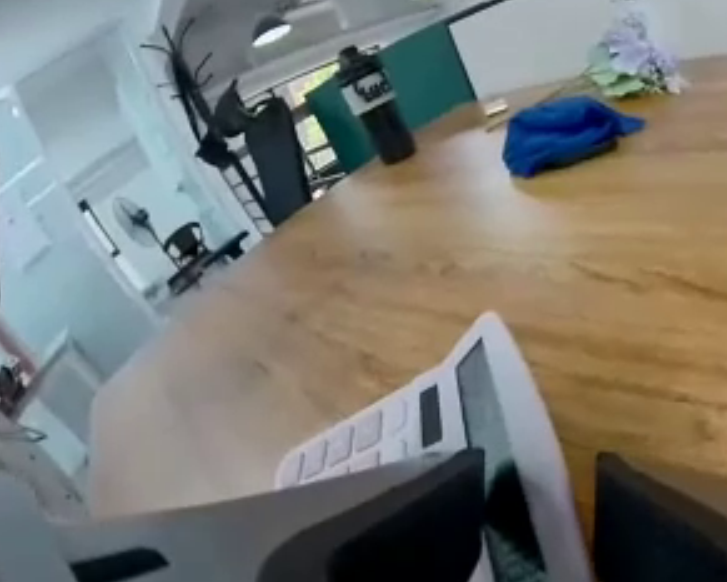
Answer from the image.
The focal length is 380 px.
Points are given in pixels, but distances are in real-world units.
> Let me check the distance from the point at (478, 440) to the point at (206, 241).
They're about 5169 millimeters apart.
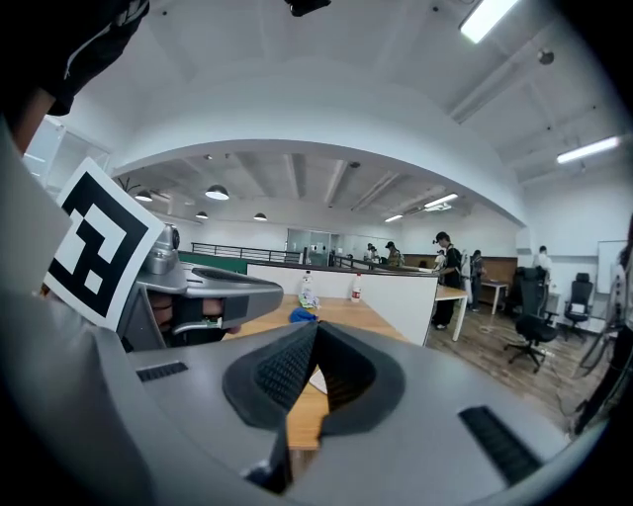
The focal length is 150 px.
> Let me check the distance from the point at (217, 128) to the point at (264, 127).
They're about 562 millimeters apart.
